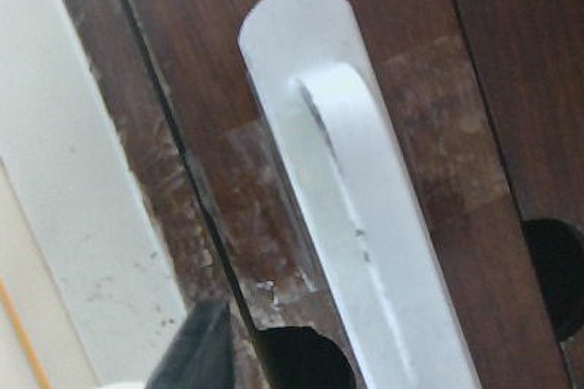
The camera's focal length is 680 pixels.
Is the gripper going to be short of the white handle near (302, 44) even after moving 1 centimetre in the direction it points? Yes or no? yes
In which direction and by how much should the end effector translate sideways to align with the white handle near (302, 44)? 33 millimetres left, approximately.
